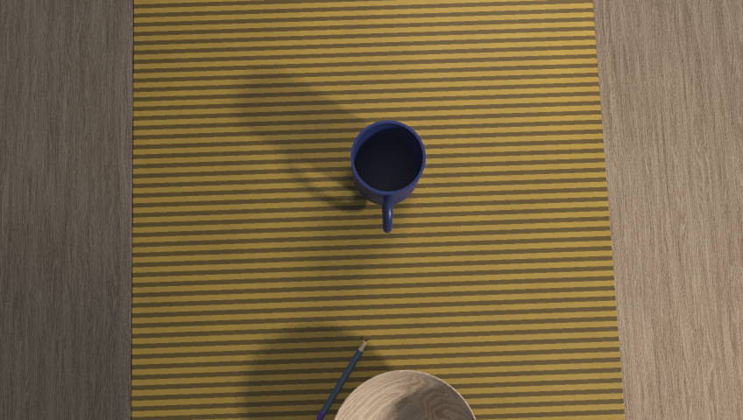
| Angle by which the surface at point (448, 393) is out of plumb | 27° |
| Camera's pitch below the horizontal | 84° |
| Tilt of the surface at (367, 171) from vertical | 90° |
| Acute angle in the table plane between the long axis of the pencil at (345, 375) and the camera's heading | 29° |
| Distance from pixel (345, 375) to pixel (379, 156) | 25.7 centimeters |
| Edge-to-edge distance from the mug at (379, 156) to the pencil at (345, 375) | 12.6 centimeters |
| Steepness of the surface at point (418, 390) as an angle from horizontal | 54° |
